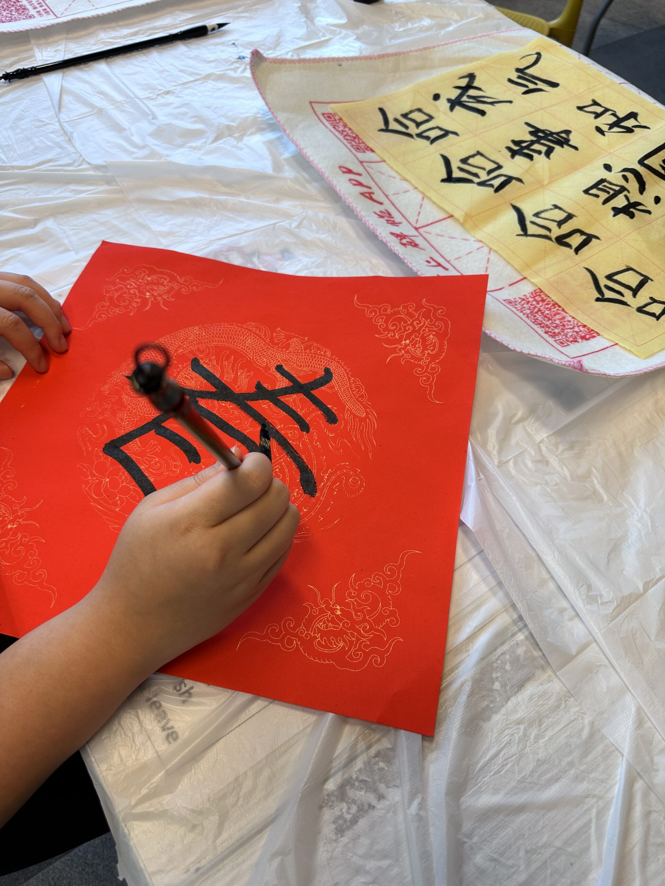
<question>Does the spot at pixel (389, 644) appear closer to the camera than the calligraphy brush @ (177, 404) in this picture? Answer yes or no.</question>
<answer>no</answer>
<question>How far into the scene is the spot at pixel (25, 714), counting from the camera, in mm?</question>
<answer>686 millimeters</answer>
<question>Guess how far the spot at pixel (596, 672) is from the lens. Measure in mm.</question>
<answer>731 millimeters</answer>
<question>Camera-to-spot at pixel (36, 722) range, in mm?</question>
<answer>681 millimeters</answer>
